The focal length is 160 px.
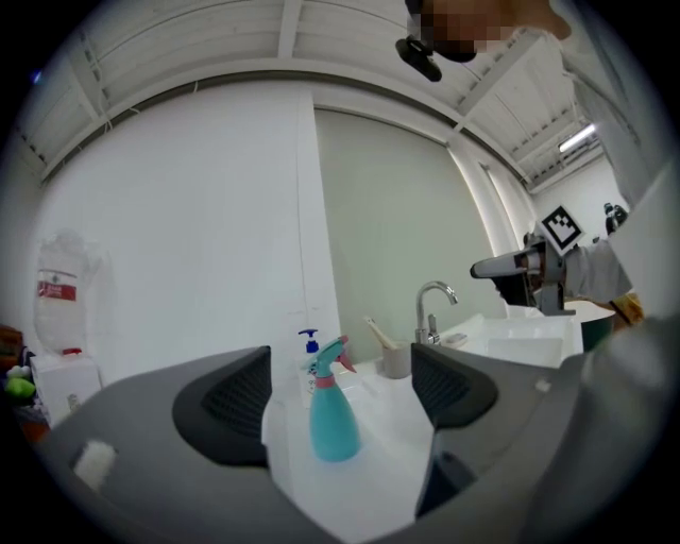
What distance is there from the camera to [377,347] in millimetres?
638

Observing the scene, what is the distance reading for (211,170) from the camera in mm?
475

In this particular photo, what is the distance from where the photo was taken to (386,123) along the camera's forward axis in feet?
3.750

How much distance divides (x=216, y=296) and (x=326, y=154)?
36.49 inches

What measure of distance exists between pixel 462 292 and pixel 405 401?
2.822ft

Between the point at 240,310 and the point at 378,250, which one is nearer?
the point at 240,310

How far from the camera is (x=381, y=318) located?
0.674 m

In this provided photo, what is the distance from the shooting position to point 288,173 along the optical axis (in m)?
0.555

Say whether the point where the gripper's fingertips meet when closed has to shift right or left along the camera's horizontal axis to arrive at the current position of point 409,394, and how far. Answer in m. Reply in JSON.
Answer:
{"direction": "right", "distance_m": 0.156}

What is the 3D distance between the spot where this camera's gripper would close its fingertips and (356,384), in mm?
380

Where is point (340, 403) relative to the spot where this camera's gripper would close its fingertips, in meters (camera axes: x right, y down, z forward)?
(-0.010, 0.151, 0.095)

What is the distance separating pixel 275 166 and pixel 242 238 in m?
0.334

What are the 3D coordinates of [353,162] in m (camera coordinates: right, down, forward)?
(0.071, -0.666, 0.872)

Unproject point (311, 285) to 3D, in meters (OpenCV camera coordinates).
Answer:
(-0.090, 0.045, 0.478)

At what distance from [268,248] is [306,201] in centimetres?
21.9

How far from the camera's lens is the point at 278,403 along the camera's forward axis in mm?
319

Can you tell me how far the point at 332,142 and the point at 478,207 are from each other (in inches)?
56.23

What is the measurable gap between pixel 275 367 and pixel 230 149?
868 millimetres

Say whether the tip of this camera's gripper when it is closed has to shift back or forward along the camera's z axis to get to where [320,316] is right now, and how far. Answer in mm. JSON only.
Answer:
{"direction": "forward", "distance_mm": 353}

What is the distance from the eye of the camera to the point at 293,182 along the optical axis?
0.551m

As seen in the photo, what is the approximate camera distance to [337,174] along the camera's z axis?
2.653ft

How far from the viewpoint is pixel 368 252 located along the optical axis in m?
0.734

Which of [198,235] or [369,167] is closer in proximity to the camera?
[198,235]

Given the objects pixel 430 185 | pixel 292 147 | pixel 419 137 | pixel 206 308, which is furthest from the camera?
pixel 419 137

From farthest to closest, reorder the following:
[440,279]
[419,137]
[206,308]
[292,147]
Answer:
[419,137] → [440,279] → [292,147] → [206,308]

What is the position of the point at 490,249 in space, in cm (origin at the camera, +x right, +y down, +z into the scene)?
(130.2, -18.7, 110.2)
